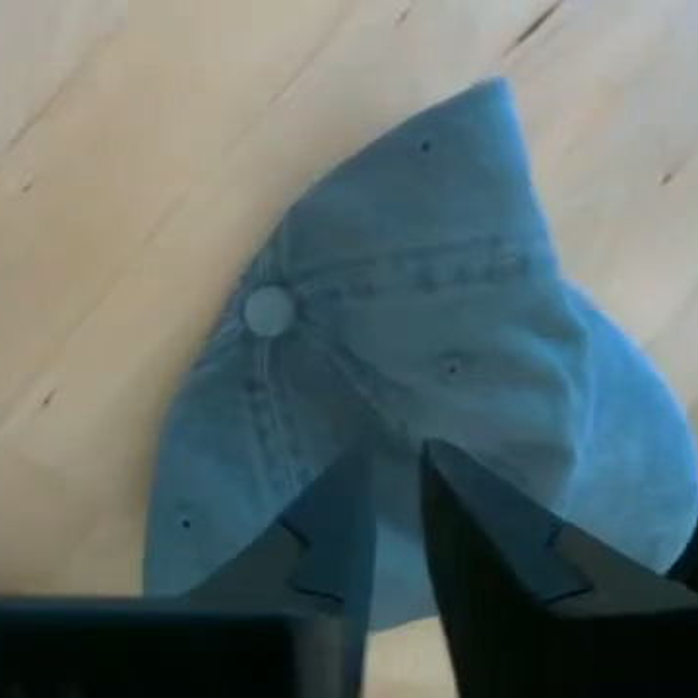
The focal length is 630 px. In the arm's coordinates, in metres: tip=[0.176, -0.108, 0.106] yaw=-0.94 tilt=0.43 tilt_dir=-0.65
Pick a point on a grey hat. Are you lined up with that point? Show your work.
Grey hat: at (406, 332)
Where the gripper would land: (242, 362)
Offset right in the image ≈ 0.045 m
Offset up in the image ≈ 0.008 m
Image right, in the arm's axes = (cos(yaw), sin(yaw)) = (cos(-0.94), sin(-0.94)) = (0.590, -0.808)
Image up, in the arm's axes = (-sin(yaw), cos(yaw)) = (0.808, 0.590)
Move = offset right × image right + offset up × image up = 0.045 × (0.590, -0.808) + 0.008 × (0.808, 0.590) = (0.033, -0.032) m
Goal = tip + move = (0.176, -0.108) + (0.033, -0.032) = (0.209, -0.140) m
Distance to move = √(0.033² + (-0.032)²) = 0.046 m
Lined up (within 0.02 m)? 0.046 ≥ 0.02, so no
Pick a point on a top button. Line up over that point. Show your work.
Top button: at (268, 303)
Where the gripper would land: (242, 362)
Offset right in the image ≈ 0.007 m
Offset up in the image ≈ 0.017 m
Image right, in the arm's axes = (cos(yaw), sin(yaw)) = (cos(-0.94), sin(-0.94)) = (0.590, -0.808)
Image up, in the arm's axes = (-sin(yaw), cos(yaw)) = (0.808, 0.590)
Move = offset right × image right + offset up × image up = 0.007 × (0.590, -0.808) + 0.017 × (0.808, 0.590) = (0.018, 0.004) m
Goal = tip + move = (0.176, -0.108) + (0.018, 0.004) = (0.194, -0.104) m
Distance to move = √(0.018² + 0.004²) = 0.018 m
Lined up already (within 0.02 m)? 0.018 < 0.02, so yes
